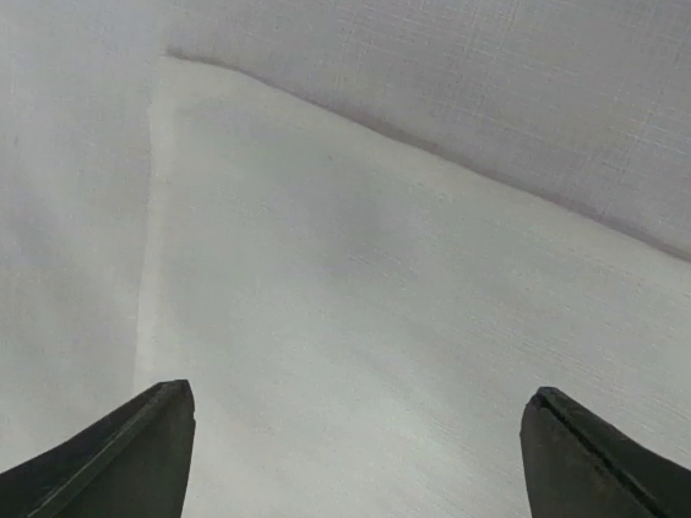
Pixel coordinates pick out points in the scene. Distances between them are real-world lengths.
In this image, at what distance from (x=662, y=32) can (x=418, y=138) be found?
6.3cm

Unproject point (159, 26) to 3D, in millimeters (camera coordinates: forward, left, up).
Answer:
(236, 54, 68)

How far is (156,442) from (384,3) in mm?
126

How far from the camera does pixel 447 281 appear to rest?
8.42 inches

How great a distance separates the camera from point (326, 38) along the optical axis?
211 mm

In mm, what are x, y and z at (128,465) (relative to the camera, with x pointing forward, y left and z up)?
(110, 31, -29)

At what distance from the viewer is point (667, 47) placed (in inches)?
6.74

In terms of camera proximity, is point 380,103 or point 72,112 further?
point 72,112

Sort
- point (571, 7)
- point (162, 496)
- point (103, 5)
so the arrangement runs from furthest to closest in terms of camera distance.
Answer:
point (103, 5) > point (571, 7) > point (162, 496)

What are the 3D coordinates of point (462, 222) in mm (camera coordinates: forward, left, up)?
(207, -31, 9)

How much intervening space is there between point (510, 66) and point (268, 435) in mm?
144

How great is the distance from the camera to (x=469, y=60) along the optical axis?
0.635ft

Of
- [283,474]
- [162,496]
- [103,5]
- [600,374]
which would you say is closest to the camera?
[162,496]

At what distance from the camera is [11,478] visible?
9.7 centimetres

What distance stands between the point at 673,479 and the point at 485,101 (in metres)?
0.12

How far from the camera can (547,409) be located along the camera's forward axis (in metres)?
0.13

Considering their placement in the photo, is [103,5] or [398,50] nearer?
[398,50]

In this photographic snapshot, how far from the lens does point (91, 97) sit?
0.845 ft

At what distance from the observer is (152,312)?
0.900 feet

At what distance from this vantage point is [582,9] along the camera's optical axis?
7.00 inches

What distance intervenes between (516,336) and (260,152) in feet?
0.29

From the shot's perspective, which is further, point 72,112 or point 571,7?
point 72,112

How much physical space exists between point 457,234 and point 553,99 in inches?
1.66
